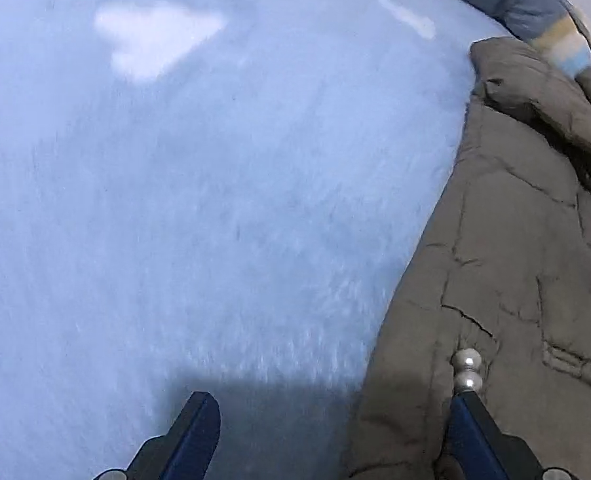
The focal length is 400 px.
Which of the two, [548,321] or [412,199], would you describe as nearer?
[548,321]

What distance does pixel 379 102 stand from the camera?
257 mm

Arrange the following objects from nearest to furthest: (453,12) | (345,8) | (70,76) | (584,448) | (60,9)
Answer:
(584,448) → (70,76) → (60,9) → (345,8) → (453,12)

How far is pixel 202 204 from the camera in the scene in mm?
167

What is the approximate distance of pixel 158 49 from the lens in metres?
0.220

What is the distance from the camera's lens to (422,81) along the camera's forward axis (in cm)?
30.1

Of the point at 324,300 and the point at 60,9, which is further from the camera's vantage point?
the point at 60,9

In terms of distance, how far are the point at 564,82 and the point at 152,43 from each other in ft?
1.102

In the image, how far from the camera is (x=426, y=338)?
0.132 m

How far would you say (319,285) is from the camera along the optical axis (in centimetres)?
16.2

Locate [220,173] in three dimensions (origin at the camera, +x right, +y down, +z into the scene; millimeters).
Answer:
(-34, -31, 179)

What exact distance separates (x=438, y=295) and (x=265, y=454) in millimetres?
86

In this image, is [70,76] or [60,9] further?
[60,9]

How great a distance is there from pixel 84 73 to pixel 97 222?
10.7cm

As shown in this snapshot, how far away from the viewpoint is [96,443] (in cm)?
10.5

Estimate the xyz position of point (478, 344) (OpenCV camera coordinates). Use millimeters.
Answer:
(70, 39, 138)

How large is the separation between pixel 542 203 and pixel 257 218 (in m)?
0.166

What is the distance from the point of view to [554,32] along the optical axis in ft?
1.733

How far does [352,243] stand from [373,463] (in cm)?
10.0

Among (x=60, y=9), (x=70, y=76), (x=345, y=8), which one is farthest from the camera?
(x=345, y=8)

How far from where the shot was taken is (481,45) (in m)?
0.359

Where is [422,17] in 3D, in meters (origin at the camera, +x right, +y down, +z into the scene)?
(0.144, -0.275, 0.416)

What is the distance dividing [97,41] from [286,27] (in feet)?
0.462
